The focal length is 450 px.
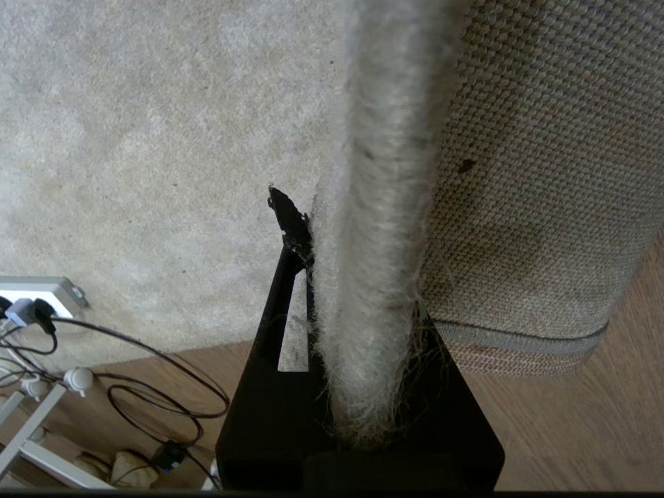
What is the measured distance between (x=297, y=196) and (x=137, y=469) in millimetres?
1139

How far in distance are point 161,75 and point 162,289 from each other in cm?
31.6

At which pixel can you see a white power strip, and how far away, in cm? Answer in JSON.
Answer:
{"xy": [26, 291], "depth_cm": 66.3}

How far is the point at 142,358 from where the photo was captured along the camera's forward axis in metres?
0.778

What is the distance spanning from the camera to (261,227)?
0.466 meters

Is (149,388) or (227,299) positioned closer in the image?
(227,299)

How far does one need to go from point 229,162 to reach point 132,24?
0.135 metres

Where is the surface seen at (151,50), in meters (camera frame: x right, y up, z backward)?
(-0.147, 0.162, -0.365)

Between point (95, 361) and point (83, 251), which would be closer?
point (83, 251)

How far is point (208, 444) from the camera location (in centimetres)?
97.3

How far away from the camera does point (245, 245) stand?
0.492 meters

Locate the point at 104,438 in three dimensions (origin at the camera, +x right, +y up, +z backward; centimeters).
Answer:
(-63.3, -52.9, -121.7)

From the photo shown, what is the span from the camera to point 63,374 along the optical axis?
959 millimetres

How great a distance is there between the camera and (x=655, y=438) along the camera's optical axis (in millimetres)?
511

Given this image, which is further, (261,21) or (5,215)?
(5,215)

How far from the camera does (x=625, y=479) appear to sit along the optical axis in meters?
0.582

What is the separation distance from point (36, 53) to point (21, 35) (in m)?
0.018

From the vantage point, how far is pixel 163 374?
0.799 meters
